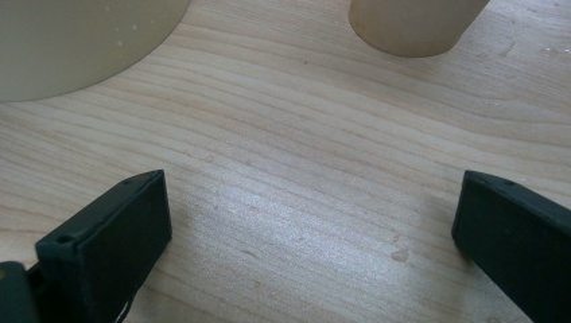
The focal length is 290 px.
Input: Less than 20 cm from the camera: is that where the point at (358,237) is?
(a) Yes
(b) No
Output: a
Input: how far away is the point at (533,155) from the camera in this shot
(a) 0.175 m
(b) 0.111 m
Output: b
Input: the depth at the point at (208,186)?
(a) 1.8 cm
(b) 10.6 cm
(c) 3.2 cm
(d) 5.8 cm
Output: b
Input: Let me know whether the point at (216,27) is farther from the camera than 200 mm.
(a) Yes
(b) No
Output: b
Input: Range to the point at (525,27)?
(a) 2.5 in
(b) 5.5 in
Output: b
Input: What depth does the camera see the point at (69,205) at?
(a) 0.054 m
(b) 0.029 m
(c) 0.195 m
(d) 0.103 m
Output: d
